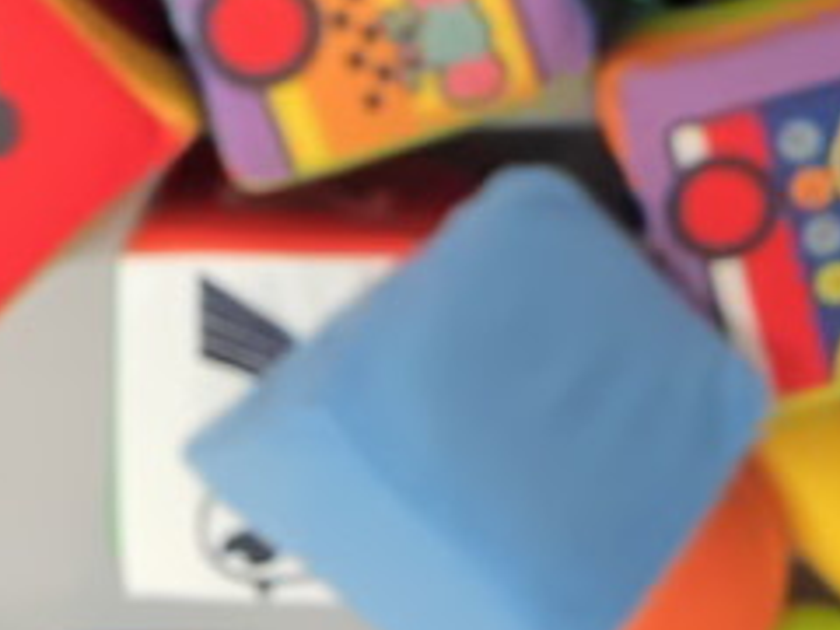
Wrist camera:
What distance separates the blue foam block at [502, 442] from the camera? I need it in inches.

approx. 12.9 inches

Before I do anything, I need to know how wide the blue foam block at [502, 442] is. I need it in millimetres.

approx. 89 millimetres

